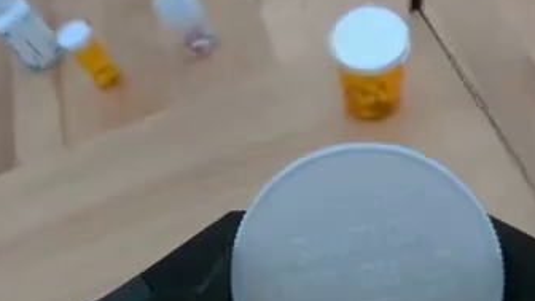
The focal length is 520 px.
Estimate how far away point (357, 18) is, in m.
0.303
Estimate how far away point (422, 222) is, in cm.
8.7
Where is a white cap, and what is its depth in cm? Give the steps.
Pixel: (370, 37)
Opposite edges: (330, 39), (410, 39)
Size in the image = 410 - 330 = 80 px
True size ≈ 4.5 cm
Depth = focal length · true size / size in the image = 520 · 4.5 / 80 = 29.2 cm
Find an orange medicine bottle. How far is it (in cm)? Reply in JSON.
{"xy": [77, 40], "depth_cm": 39.7}
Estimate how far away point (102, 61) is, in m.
0.429
